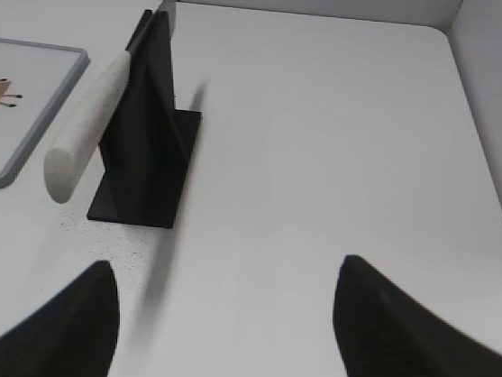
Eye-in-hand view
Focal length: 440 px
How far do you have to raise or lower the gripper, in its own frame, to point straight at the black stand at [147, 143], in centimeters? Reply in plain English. It's 4.1 cm down.
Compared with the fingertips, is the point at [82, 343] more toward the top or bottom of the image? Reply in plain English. The point at [82, 343] is closer to the bottom edge than the fingertips.
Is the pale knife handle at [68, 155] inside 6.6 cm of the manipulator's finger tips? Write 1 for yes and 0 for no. 0
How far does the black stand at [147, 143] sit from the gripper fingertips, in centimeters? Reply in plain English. Approximately 28.0 cm.
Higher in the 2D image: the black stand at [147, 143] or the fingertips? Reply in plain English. The black stand at [147, 143] is higher in the 2D image.
